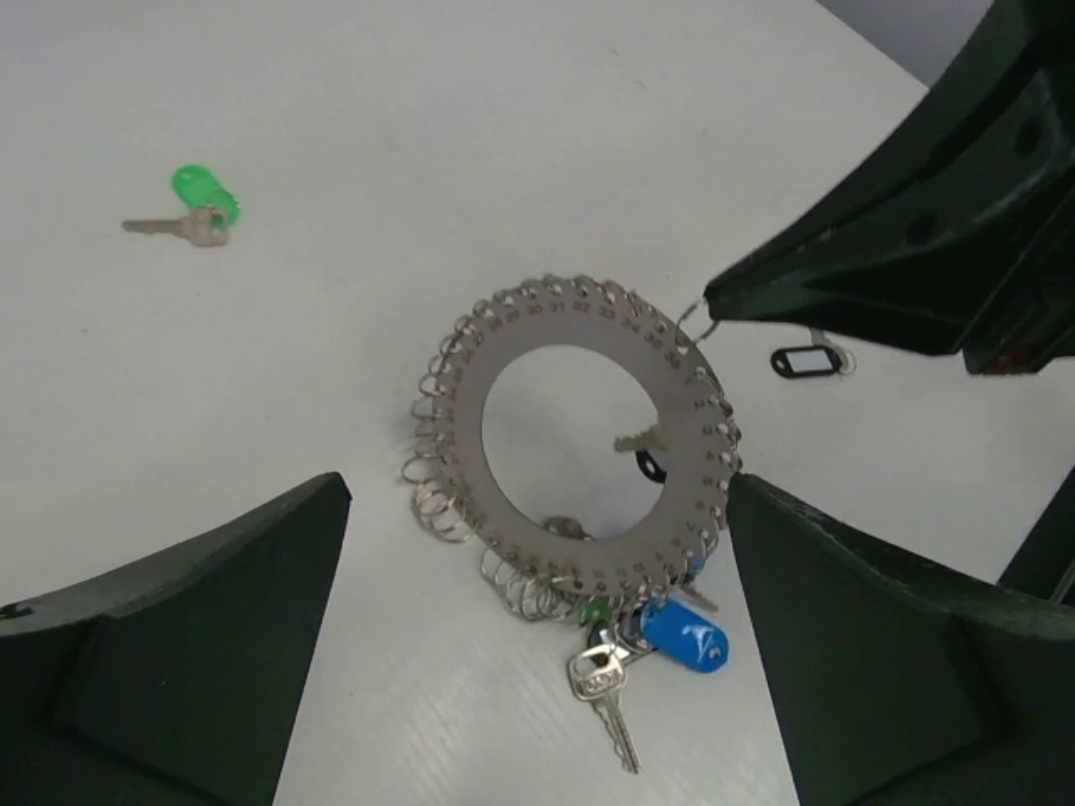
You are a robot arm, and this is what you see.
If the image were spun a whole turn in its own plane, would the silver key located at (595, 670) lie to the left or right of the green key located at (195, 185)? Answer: Right.
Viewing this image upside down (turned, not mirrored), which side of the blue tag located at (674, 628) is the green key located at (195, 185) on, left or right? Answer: Right.
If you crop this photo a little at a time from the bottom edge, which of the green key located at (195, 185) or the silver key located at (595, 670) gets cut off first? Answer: The silver key.
